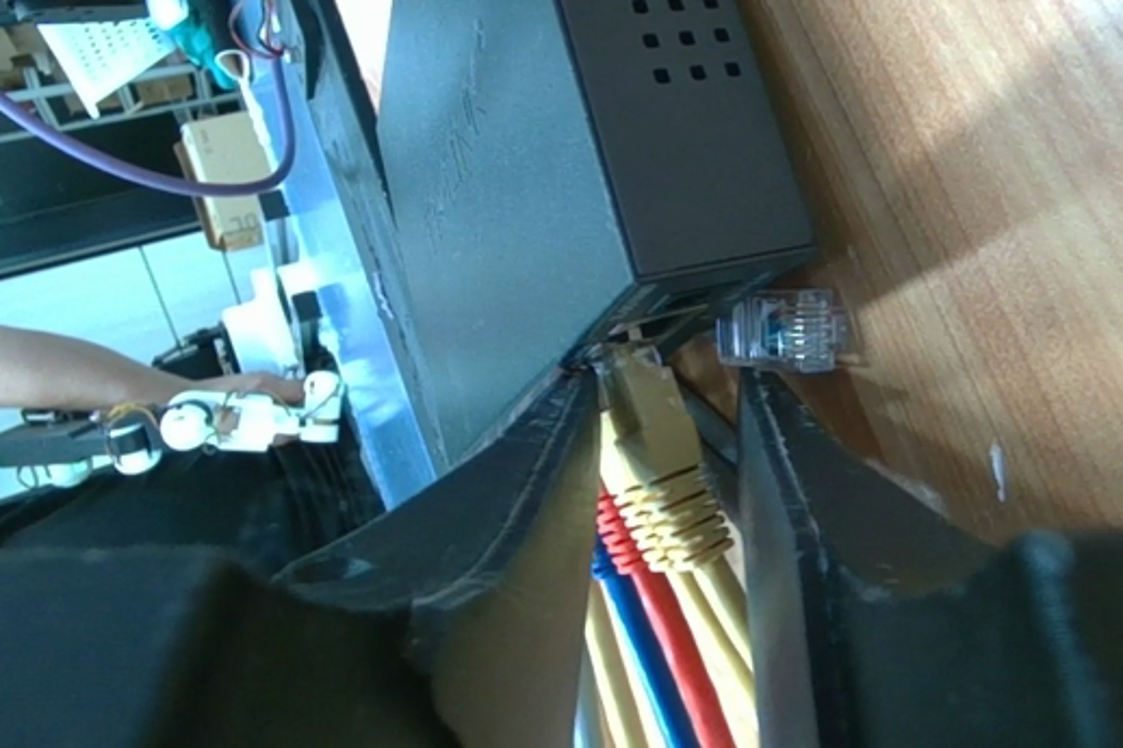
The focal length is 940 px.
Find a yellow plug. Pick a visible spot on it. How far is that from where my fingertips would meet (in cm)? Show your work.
Where the fingertips would meet: at (665, 388), depth ≈ 14.9 cm
Yellow plug: at (657, 488), depth ≈ 14.1 cm
Forward = object depth - fingertip depth = 14.1 - 14.9 = -0.8 cm
Right of the fingertips ≈ -0.1 cm
Down from the fingertips ≈ 1.4 cm
Straight-line distance = √(forward² + right² + down²) = √((-0.8)² + (-0.1)² + 1.4²) = 1.6 cm
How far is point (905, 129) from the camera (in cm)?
11.2
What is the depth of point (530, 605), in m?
0.079
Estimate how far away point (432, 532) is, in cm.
8.1
